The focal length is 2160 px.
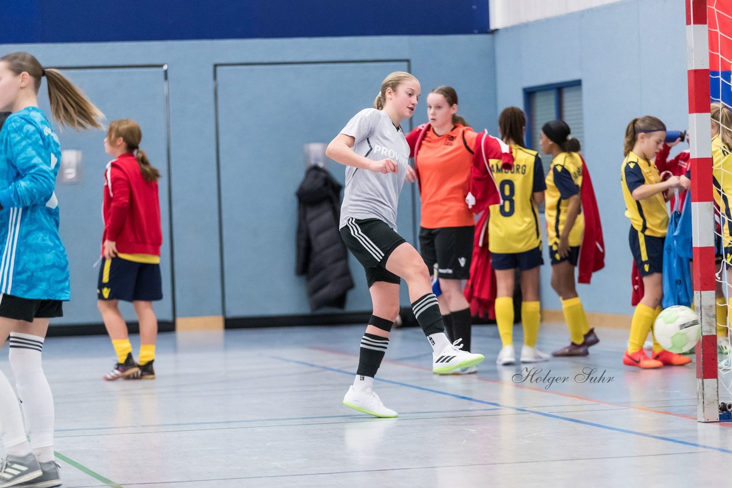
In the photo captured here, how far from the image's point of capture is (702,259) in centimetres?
975

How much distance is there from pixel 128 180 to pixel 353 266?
975 cm

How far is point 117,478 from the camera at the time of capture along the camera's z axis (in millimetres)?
8297

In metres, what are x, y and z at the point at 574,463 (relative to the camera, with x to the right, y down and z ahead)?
(0.80, 0.85, 8.29)

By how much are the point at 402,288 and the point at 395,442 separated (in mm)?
15929

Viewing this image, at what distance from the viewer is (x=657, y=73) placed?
2039cm

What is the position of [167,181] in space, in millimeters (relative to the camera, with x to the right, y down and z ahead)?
(-2264, -715, 24661)

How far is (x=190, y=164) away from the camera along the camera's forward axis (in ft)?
81.3

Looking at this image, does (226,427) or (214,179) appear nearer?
(226,427)

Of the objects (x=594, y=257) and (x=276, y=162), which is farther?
(x=276, y=162)

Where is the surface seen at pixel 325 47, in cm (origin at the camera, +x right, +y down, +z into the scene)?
(-47, -229, 2515)

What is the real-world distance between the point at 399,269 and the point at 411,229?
48.7 ft

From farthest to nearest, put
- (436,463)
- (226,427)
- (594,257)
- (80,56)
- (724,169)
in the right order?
(80,56) → (594,257) → (724,169) → (226,427) → (436,463)

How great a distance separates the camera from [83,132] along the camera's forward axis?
24.2 meters

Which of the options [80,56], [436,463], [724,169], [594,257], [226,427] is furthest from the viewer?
[80,56]

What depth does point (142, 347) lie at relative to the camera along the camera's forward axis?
15.6m

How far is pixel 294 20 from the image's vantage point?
2562 centimetres

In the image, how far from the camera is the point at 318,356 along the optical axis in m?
18.3

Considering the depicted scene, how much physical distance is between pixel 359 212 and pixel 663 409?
6.04ft

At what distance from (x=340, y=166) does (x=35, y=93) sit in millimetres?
16635

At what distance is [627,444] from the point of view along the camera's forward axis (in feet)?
29.7

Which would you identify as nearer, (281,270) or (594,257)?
(594,257)

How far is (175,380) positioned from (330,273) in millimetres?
9267
